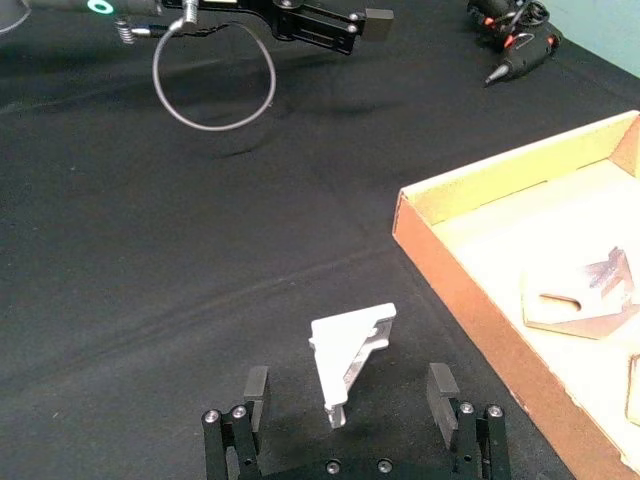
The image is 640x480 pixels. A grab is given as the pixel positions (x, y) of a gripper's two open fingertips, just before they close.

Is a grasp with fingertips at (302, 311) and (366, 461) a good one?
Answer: Yes

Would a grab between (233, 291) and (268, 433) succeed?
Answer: No

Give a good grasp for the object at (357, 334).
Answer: [[289, 358], [412, 358]]

